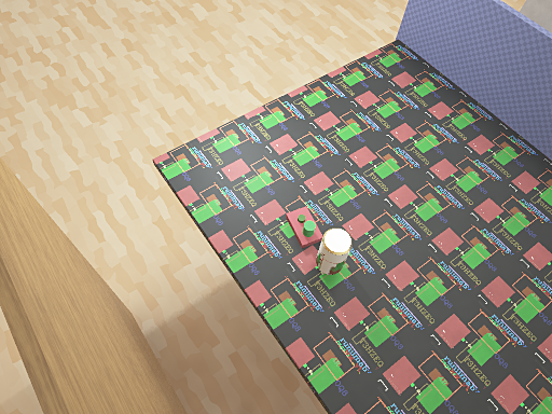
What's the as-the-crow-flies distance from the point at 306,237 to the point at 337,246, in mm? 137
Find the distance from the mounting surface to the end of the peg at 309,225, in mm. 33
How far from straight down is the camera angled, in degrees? 31
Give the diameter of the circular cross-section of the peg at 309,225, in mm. 29
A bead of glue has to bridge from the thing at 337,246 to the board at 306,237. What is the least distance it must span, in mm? 27
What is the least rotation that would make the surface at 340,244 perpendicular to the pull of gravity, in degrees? 0
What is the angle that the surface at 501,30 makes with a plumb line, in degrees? 0
